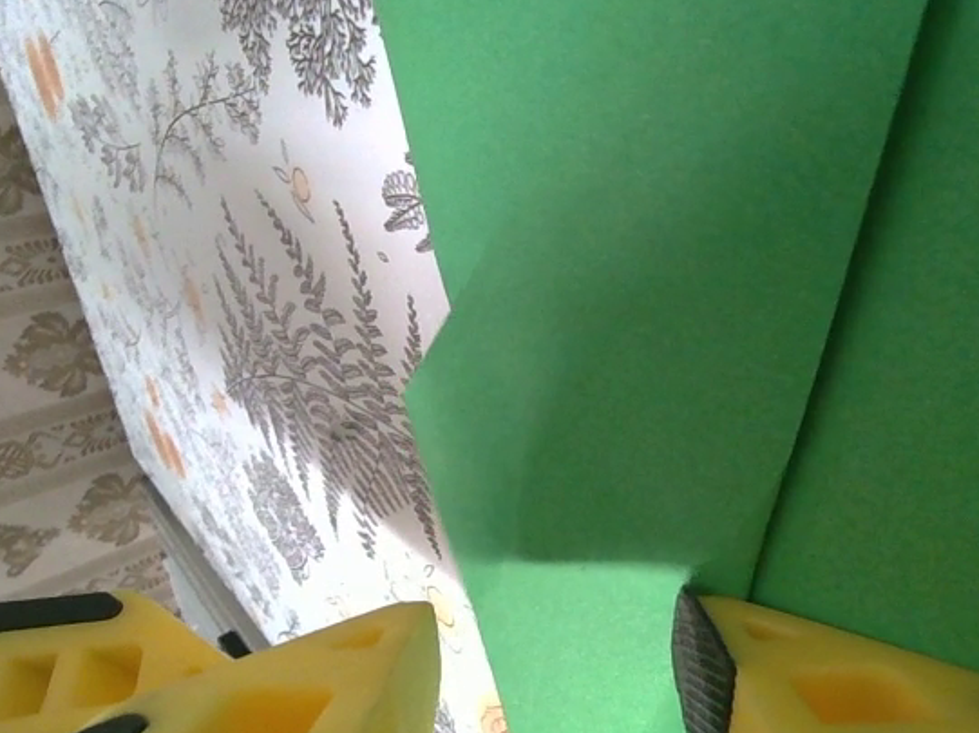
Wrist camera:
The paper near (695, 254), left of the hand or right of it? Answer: The paper near (695, 254)? right.
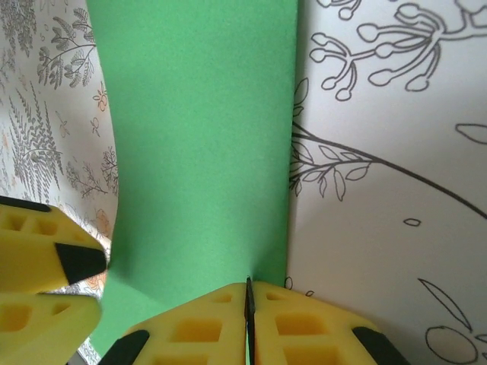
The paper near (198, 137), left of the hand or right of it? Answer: The paper near (198, 137)? left.
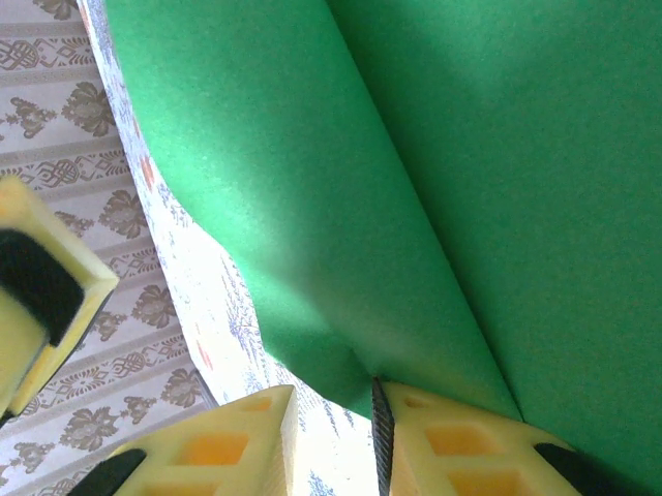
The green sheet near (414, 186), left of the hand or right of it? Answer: The green sheet near (414, 186)? right.
